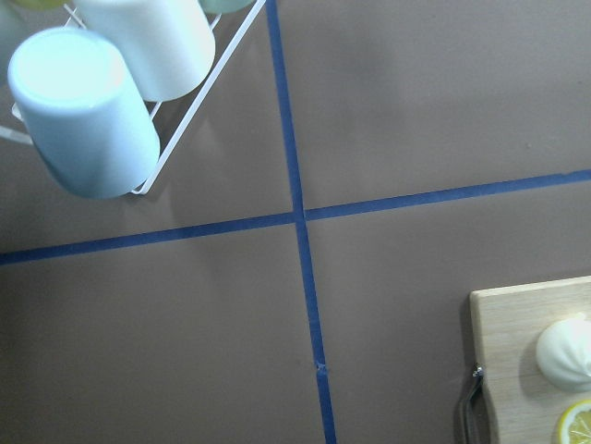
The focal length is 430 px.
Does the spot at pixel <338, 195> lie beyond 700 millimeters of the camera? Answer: No.
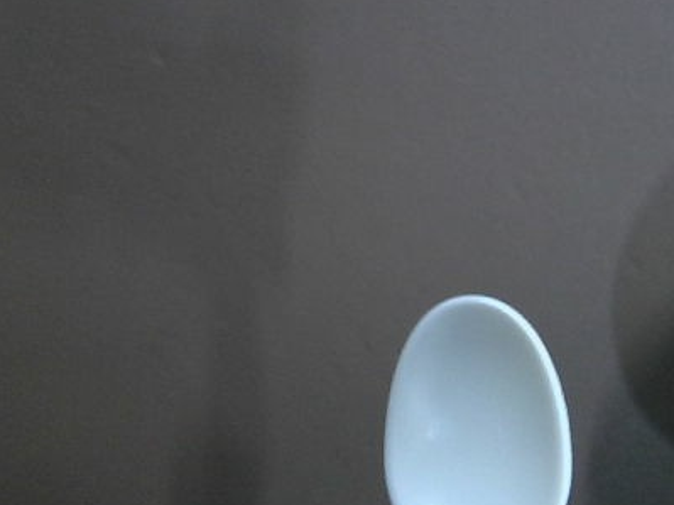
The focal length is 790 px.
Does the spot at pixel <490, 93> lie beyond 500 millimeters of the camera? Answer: No.
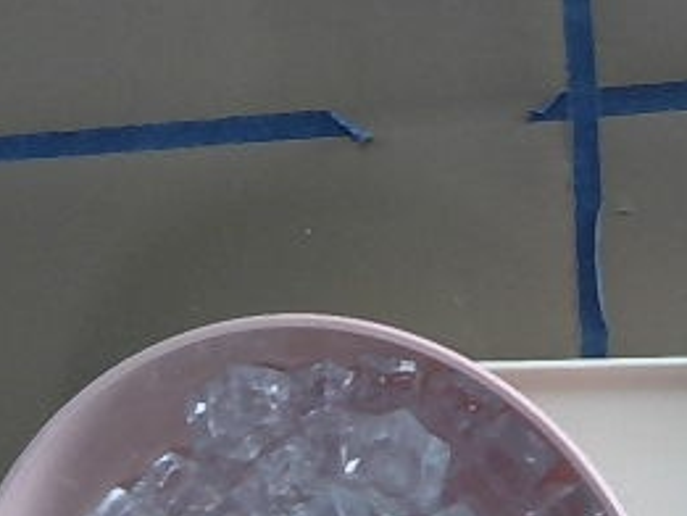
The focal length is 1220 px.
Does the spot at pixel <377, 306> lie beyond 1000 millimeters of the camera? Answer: No.
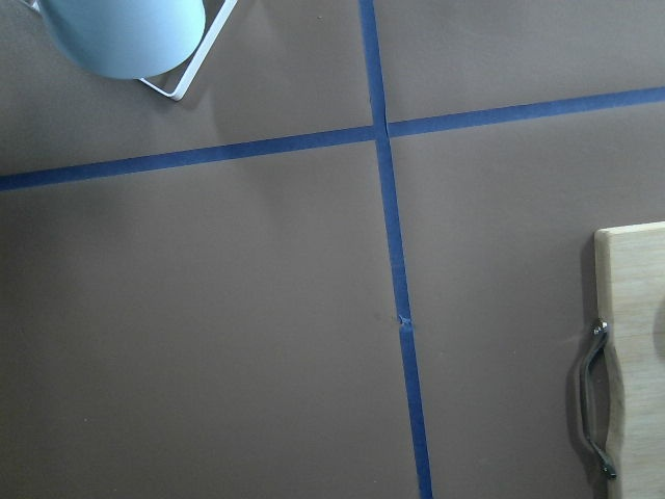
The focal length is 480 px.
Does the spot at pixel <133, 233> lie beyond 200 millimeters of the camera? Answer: Yes.
